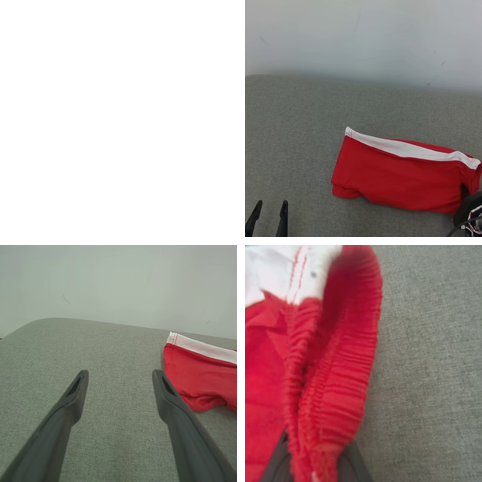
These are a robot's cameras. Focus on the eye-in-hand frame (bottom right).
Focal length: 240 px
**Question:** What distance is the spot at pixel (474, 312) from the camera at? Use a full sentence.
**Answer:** In this image, the depth of the spot at pixel (474, 312) is roughly 0.103 metres.

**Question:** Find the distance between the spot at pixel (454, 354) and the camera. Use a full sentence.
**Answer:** The distance between the lens and the spot at pixel (454, 354) is 0.096 metres.

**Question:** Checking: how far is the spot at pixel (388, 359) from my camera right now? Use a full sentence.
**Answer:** Measured from the camera, the spot at pixel (388, 359) is 0.103 metres away.

